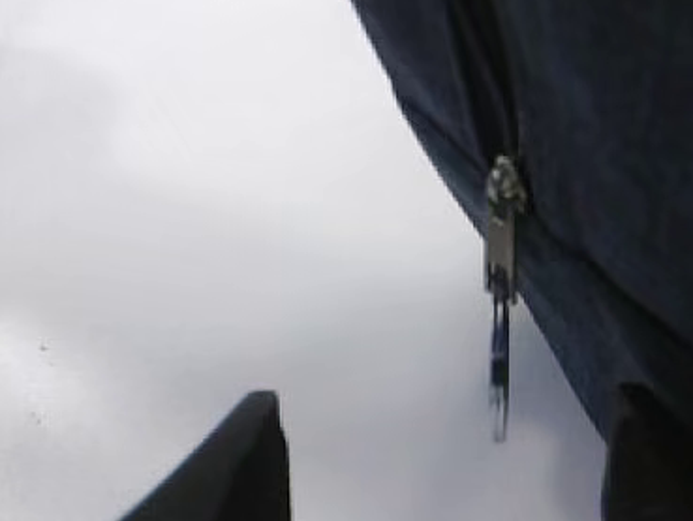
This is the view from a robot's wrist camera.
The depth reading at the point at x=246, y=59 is 31.0 cm.
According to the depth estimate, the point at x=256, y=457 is 10.4 cm from the camera.
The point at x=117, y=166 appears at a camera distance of 30.0 cm.
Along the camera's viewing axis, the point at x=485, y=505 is 19.7 cm out.
